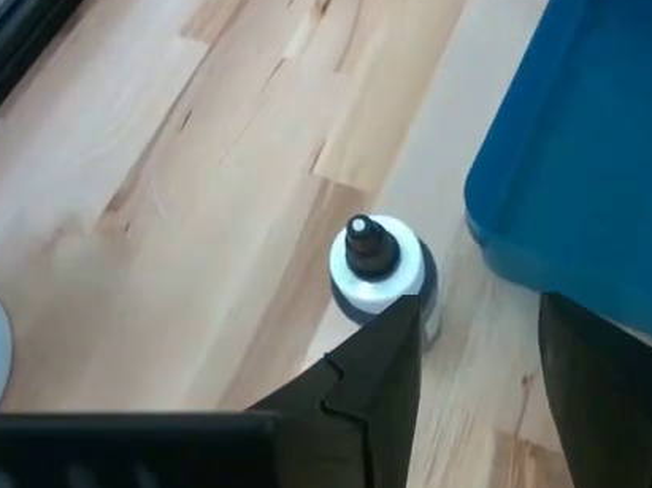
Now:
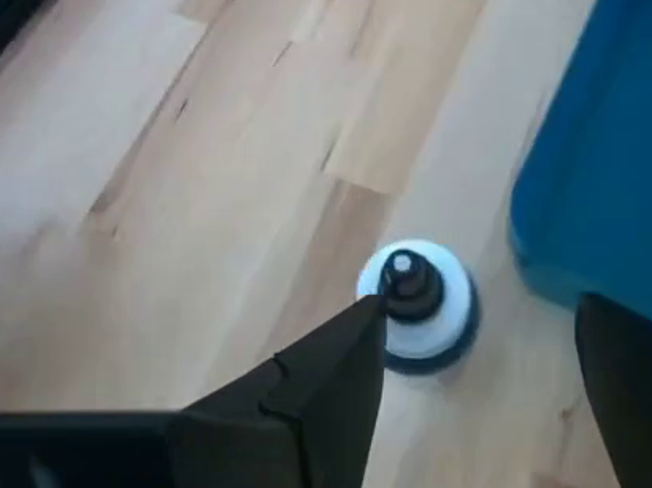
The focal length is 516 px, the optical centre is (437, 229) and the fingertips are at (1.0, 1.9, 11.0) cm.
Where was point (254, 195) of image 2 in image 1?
[251, 194]
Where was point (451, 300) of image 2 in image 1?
[406, 260]
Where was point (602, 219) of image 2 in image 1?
[555, 206]
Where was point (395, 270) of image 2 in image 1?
[353, 231]
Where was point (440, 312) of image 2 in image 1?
[395, 272]
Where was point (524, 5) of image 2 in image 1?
[490, 26]
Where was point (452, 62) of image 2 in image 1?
[426, 75]
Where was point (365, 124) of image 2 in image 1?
[349, 130]
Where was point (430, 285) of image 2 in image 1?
[384, 247]
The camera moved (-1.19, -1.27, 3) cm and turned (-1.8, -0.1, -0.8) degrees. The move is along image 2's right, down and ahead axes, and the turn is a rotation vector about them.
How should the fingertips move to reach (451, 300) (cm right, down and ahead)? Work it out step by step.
Match in image 1: (406, 260)
Lens distortion: small
Without the rotation = (406, 260) rotated by (1.8, 0.1, 0.8) degrees = (407, 243)
Shift in y = 243 − 300 = -57 px
Pixels from centre = 243 − 229 = 14 px
Depth = (focal length × move down − pixels from centre × move ahead) ÷ shift = (516 × (-1.27) − 14 × 3) ÷ (-57) = (-655.32 − 42) ÷ (-57) = -697.32 ÷ (-57) = 12.2 cm
Right of the camera = (x − centre x) × depth ÷ focal length = (451 − 437) × 12.2 ÷ 516 = 0.3 cm
Down from the camera = (y − centre y) × depth ÷ focal length = (300 − 229) × 12.2 ÷ 516 = 1.7 cm
From the fingertips = (right, down, depth) − fingertips = (0.3, 1.7, 12.2) − (1.0, 1.9, 11.0) = (-0.7, -0.2, 1.2) cm
Between the fingers? maybe
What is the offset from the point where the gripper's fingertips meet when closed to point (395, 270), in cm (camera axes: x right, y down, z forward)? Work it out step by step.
Match in image 1: (353, 231)
Lens distortion: small
Without the rotation = (353, 231) rotated by (1.8, 0.1, 0.8) degrees = (354, 214)
Shift in y = 214 − 270 = -56 px
Pixels from centre = 214 − 229 = -15 px
Depth = (focal length × move down − pixels from centre × move ahead) ÷ shift = (516 × (-1.27) − (-15) × 3) ÷ (-56) = (-655.32 − (-45)) ÷ (-56) = -610.32 ÷ (-56) = 10.9 cm
Right of the camera = (x − centre x) × depth ÷ focal length = (395 − 437) × 10.9 ÷ 516 = -0.9 cm
Down from the camera = (y − centre y) × depth ÷ focal length = (270 − 229) × 10.9 ÷ 516 = 0.9 cm
From the fingertips = (right, down, depth) − fingertips = (-0.9, 0.9, 10.9) − (1.0, 1.9, 11.0) = (-1.9, -1.0, -0.1) cm
Between the fingers? maybe
